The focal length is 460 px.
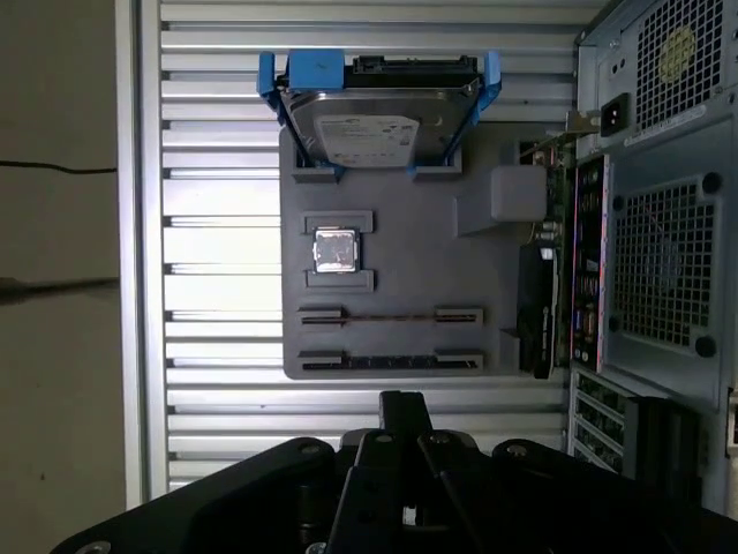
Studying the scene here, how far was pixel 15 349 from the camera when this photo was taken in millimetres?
1165

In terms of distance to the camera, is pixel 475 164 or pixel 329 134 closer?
pixel 329 134

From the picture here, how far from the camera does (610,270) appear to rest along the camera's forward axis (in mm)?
315

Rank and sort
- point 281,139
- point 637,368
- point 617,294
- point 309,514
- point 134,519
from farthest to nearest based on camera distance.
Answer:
point 281,139, point 617,294, point 637,368, point 309,514, point 134,519

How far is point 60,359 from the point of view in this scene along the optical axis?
1.165m

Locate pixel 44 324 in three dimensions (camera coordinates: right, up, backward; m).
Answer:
(-0.838, -0.109, -1.161)

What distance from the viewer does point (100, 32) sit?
1137 millimetres

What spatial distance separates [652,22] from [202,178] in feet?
1.118

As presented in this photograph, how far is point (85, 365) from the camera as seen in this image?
116.4 centimetres

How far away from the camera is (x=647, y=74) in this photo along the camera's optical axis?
11.66 inches

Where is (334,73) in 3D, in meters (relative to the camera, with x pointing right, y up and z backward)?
(-0.017, 0.099, -0.215)

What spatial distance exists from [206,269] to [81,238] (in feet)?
3.254

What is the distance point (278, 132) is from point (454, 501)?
0.344 meters

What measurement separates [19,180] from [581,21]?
52.32 inches

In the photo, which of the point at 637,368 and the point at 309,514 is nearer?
the point at 309,514

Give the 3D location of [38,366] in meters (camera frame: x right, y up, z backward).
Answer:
(-0.858, -0.217, -1.167)

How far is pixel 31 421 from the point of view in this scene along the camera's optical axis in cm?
117.6

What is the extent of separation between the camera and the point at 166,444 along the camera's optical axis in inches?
15.12

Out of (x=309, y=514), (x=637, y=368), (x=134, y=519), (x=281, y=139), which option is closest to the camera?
(x=134, y=519)

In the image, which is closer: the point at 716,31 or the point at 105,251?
the point at 716,31

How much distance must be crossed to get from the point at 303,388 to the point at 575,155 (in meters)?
0.299

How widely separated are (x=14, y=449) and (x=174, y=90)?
4.157ft

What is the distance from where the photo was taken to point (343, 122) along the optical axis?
0.846 feet
